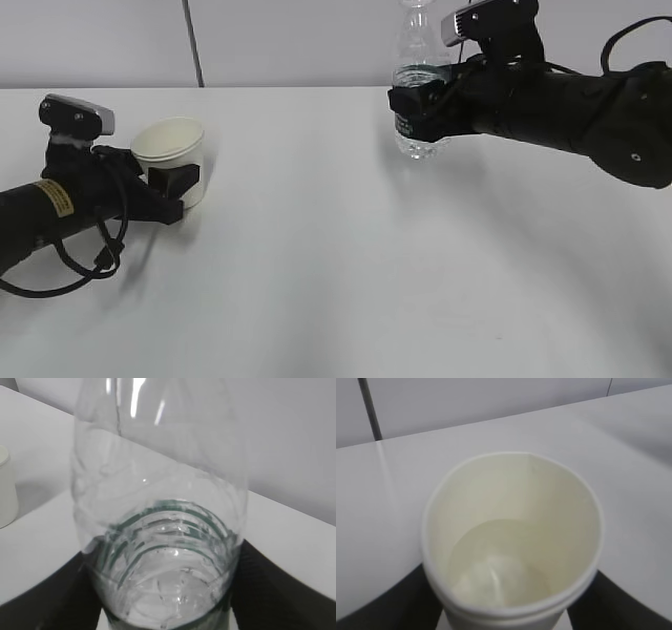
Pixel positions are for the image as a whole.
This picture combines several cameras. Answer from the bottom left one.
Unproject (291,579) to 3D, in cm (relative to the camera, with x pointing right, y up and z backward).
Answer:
(3.8, -2.7, -8.1)

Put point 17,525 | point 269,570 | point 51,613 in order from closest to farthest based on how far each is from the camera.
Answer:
point 51,613, point 269,570, point 17,525

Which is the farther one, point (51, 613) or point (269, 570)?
point (269, 570)

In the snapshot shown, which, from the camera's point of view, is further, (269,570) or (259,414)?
(259,414)

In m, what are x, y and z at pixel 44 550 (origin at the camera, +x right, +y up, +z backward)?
(-0.146, -0.066, -0.304)

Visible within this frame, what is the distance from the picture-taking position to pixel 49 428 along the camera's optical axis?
511mm

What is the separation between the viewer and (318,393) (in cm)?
28.3

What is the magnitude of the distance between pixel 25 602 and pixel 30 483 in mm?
367

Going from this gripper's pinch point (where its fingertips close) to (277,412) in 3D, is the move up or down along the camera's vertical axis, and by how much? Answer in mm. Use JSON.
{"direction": "up", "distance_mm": 127}

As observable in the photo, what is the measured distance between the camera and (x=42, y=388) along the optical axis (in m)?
0.60

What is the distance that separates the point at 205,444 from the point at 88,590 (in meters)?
0.34

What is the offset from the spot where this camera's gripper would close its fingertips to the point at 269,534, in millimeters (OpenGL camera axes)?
(124, -24, -197)

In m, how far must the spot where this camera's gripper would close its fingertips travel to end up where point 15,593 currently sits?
0.23

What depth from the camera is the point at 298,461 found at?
34.0 centimetres

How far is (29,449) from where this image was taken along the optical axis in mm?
458

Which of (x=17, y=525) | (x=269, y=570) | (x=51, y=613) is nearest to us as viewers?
(x=51, y=613)

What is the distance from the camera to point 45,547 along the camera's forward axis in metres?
0.31

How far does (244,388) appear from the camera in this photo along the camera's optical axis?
12.86 inches

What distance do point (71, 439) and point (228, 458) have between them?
11.40 inches

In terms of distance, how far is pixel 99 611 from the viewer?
0.347 ft

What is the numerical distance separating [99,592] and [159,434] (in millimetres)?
349

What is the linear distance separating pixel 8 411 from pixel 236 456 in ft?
1.65

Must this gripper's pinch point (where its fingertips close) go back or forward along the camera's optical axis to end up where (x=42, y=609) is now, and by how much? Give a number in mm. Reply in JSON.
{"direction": "back", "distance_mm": 55}

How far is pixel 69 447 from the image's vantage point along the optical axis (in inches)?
18.17

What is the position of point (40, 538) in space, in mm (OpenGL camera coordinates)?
(-157, -54, -317)

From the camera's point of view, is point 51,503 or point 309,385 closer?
point 309,385

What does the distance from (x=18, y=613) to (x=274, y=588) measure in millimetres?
69
